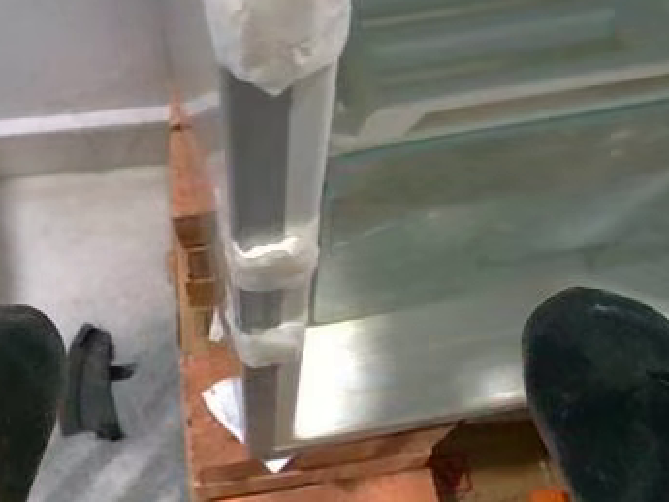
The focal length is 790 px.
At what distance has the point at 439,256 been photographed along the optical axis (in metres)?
0.537

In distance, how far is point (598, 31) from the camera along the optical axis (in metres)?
0.378

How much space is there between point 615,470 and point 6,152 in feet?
2.889

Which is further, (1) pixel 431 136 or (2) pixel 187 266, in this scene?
(2) pixel 187 266

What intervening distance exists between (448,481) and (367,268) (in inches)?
13.13

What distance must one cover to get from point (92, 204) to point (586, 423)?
850mm

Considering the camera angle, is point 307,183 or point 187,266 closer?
point 307,183

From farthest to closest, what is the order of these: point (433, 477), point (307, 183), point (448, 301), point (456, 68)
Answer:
1. point (433, 477)
2. point (448, 301)
3. point (456, 68)
4. point (307, 183)

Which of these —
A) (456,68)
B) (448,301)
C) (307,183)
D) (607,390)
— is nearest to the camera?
(607,390)

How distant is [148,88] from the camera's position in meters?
0.834

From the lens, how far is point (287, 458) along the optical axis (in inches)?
22.03

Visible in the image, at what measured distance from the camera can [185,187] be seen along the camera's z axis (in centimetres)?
67.7

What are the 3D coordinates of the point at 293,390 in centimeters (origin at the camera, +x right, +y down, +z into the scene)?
(-2.3, 7.7, 42.7)

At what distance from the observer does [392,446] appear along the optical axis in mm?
633

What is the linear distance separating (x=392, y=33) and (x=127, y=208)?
0.578 m

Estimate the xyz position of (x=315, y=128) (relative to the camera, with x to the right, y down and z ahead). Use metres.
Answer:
(-0.006, -0.033, 0.216)

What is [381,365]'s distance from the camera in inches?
22.23

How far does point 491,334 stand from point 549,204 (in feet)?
0.378

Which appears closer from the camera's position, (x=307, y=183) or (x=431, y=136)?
(x=307, y=183)

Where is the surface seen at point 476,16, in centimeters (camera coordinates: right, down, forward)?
(6.4, -10.7, 37.5)

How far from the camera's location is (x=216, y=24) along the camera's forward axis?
0.170 meters

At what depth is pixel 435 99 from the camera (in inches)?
14.01

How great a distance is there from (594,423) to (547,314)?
0.059ft
